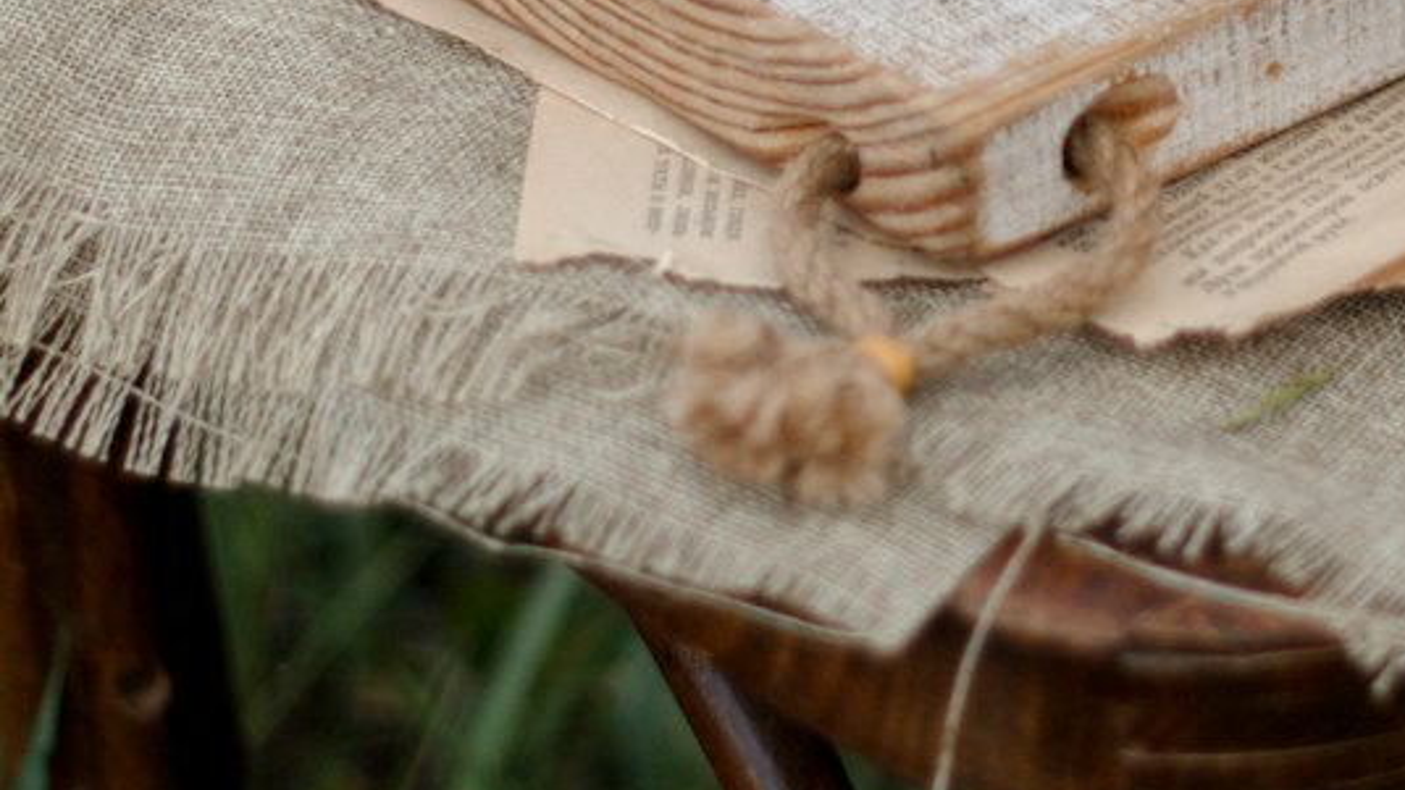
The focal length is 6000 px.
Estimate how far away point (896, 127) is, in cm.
97.9
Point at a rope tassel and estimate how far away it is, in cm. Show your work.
Position in the image: (865, 366)
Opposite edges: (684, 442), (1175, 111)
Apparent size = √((1175 − 684)² + (442 − 111)²) = 592 px
Actual size ≈ 9.4 cm
Depth = focal length × actual size ÷ apparent size = 6000 × 9.4 ÷ 592 = 95.3 cm
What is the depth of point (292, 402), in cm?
99.2
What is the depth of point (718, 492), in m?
0.953
